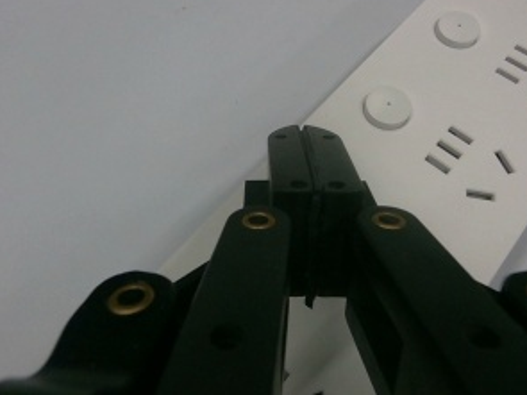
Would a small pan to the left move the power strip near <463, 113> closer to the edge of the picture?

yes

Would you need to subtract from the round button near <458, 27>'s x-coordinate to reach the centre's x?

yes

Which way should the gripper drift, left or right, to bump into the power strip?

right

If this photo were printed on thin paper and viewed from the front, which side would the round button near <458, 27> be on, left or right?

right

